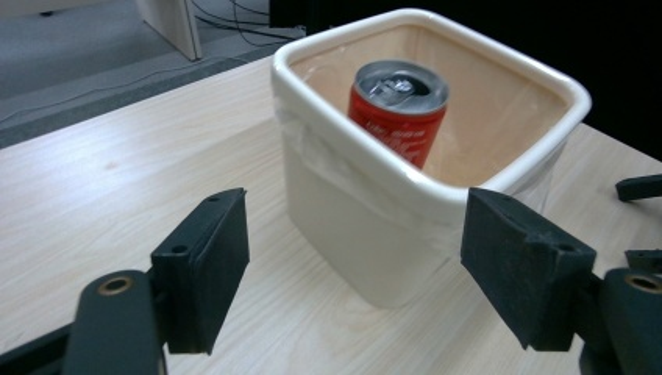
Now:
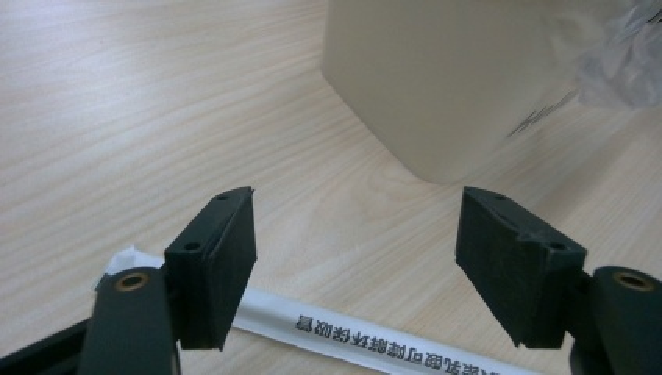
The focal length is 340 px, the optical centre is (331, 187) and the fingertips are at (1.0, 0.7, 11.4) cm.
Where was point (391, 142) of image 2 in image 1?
[348, 279]
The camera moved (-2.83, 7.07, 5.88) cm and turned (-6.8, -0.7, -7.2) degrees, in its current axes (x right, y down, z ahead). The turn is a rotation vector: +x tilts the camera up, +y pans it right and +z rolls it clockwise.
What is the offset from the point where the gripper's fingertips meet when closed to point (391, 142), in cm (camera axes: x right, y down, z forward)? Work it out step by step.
In image 1: (348, 279)
Lens distortion: small
Corrected for the turn = (348, 279) rotated by (6.8, 0.7, 7.2) degrees = (343, 239)
Shift in y = 239 − 142 = 97 px
Pixels from centre = 239 − 187 = 52 px
Depth = (focal length × move down − pixels from centre × move ahead) / shift = (340 × 7.07 − 52 × 5.88) / 97 = (2403.8 − 305.76) / 97 = 2098.04 / 97 = 21.6 cm
Right of the camera = (x − centre x) × depth / focal length = (391 − 331) × 21.6 / 340 = 3.8 cm
Down from the camera = (y − centre y) × depth / focal length = (142 − 187) × 21.6 / 340 = -2.9 cm
From the fingertips = (right, down, depth) − fingertips = (3.8, -2.9, 21.6) − (1.0, 0.7, 11.4) = (2.8, -3.6, 10.2) cm
Between the fingers? no
